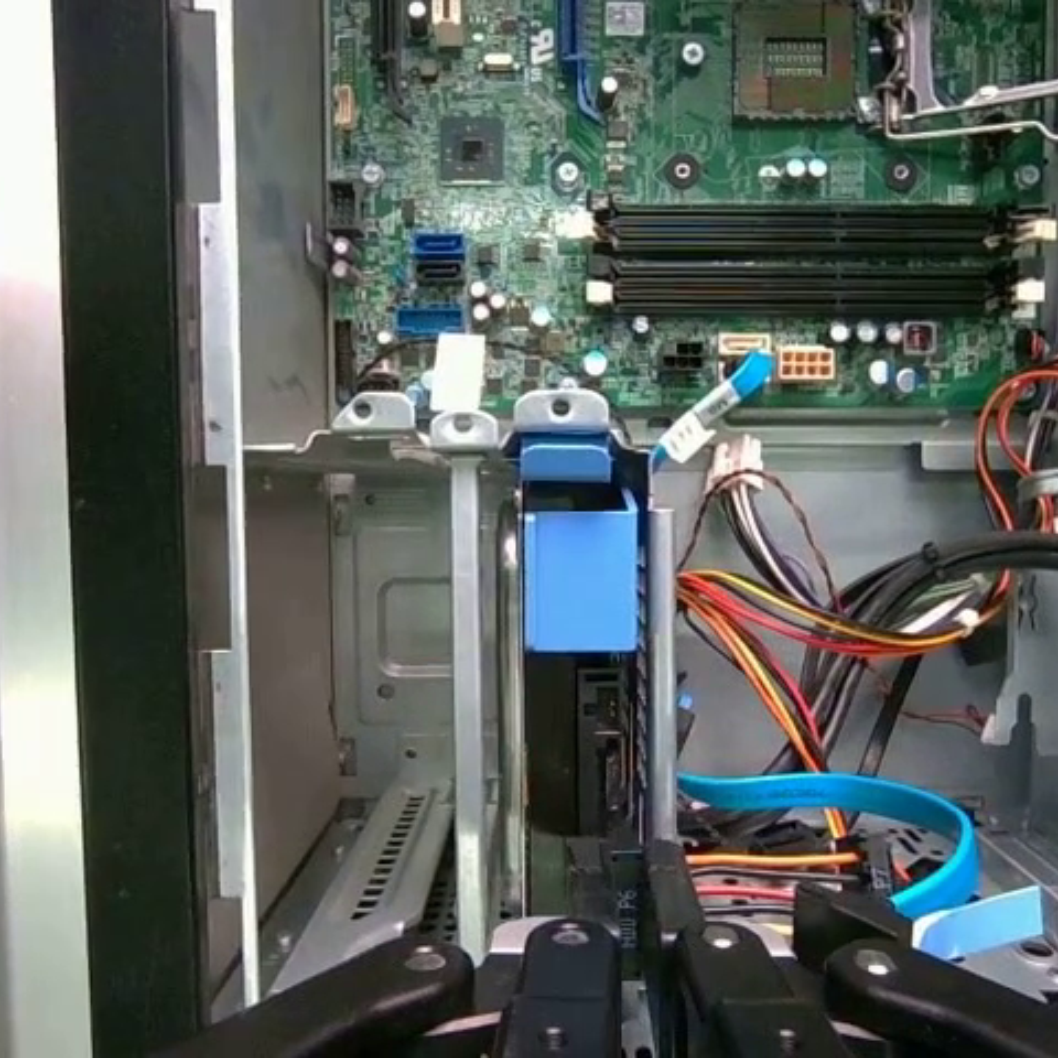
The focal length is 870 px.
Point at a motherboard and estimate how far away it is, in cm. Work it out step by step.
Pixel: (644, 192)
Edge pixels: (329, 207), (1039, 207)
Span in the image = 1039 - 329 = 710 px
Physical span ≈ 24.2 cm
Depth = focal length · physical span / span in the image = 870 · 24.2 / 710 = 29.7 cm
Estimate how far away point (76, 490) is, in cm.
14.5
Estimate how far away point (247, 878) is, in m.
0.156
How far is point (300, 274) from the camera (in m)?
0.276
